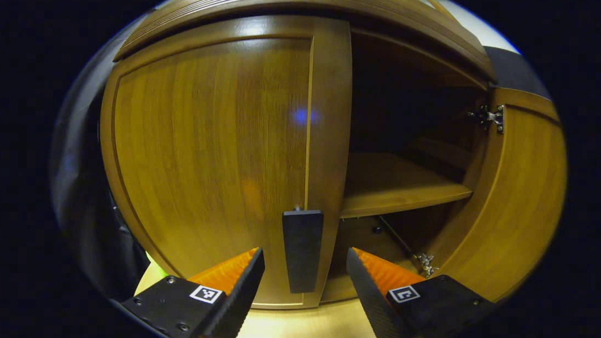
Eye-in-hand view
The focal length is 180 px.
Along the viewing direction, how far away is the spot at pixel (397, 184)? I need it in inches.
8.5
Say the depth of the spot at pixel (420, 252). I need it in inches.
11.1
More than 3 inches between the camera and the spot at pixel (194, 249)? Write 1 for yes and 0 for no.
1
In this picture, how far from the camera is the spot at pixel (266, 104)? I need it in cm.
11.6
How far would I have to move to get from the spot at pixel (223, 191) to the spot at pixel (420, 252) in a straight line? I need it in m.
0.412
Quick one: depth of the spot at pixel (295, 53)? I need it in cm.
10.1
